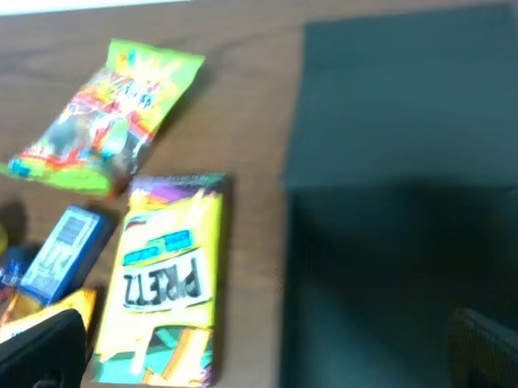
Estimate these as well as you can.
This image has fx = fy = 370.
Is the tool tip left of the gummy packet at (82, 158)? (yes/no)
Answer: no
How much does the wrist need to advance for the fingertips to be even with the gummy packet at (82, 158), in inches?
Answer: About 9.4 inches along the axis.
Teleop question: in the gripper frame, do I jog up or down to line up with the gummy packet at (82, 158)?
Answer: Move down.
